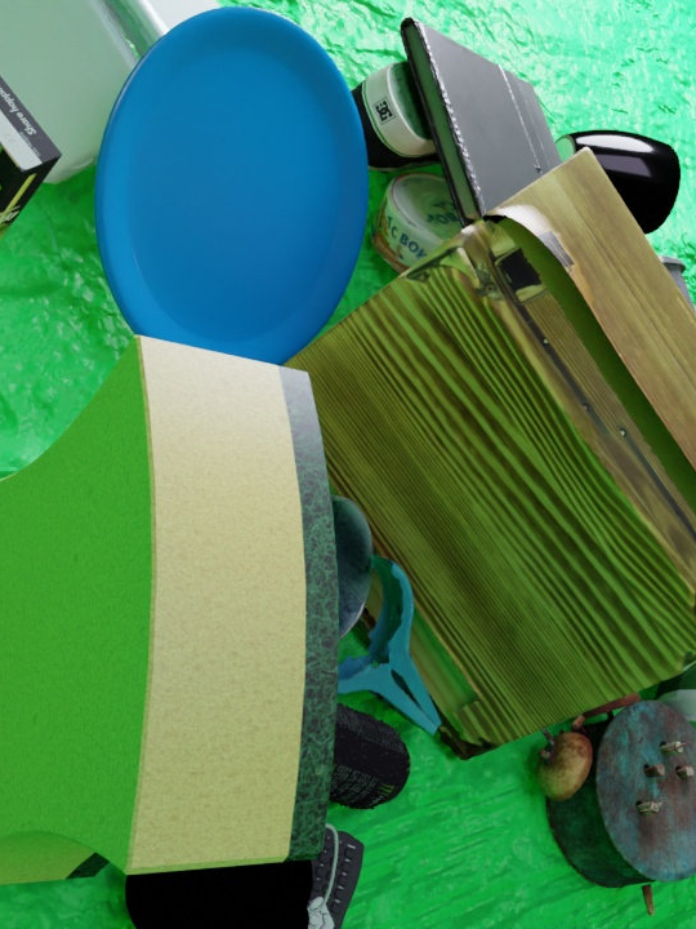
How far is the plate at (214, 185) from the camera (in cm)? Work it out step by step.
Edges: (230, 6), (232, 355)
Actual span ≈ 21.5 cm
Apparent span = √((232 - 230)² + (355 - 6)²) = 349 px
Focal length ≈ 1180 px
Distance from the camera = focal length · actual span / apparent span = 1180 · 21.5 / 349 = 72.7 cm
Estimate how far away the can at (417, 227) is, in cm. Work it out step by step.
Edges: (372, 240), (449, 192)
Actual span ≈ 6.8 cm
Apparent span = √((449 - 372)² + (240 - 192)²) = 91 px
Distance from the camera = focal length · actual span / apparent span = 1180 · 6.8 / 91 = 88.2 cm
